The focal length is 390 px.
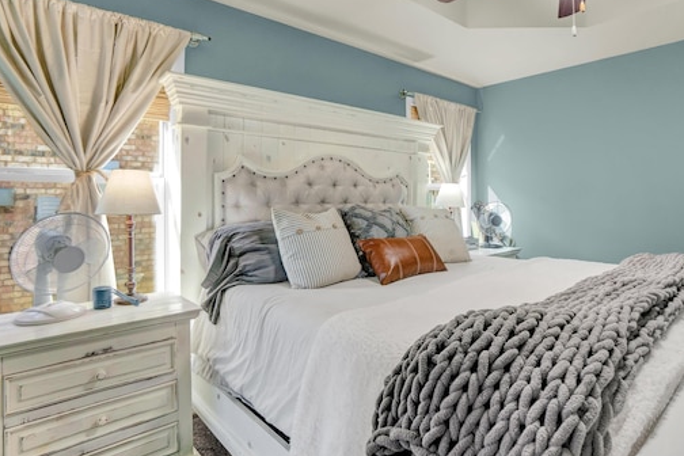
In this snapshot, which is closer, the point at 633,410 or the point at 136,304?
the point at 633,410

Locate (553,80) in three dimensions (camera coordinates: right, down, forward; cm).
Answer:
(198, -138, 341)

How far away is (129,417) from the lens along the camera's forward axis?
5.27ft

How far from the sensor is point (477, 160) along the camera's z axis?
4068 mm

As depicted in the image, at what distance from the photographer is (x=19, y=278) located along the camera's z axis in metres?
1.57

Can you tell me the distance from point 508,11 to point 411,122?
3.44 ft

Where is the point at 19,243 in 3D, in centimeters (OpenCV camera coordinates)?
(-118, 5, 155)

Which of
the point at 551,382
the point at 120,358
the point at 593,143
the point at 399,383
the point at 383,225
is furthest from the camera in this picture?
the point at 593,143

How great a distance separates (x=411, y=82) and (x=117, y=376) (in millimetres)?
2987

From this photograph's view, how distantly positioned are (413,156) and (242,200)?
1.56m

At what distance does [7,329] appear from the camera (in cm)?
151

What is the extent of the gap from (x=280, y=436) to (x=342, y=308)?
54 cm

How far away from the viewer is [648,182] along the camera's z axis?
9.59 feet

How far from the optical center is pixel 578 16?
8.51 ft

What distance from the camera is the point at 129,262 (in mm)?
1961

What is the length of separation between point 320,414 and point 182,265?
1.31 m

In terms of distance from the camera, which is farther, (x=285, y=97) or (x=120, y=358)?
(x=285, y=97)

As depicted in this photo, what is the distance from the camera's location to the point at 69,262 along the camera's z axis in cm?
162

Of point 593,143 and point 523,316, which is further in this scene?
point 593,143

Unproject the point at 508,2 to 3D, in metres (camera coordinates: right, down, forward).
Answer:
(1.20, -1.63, 2.62)

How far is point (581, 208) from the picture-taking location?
10.8 feet

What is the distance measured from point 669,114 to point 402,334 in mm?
3117

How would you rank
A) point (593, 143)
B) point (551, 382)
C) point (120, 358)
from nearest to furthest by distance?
point (551, 382) → point (120, 358) → point (593, 143)
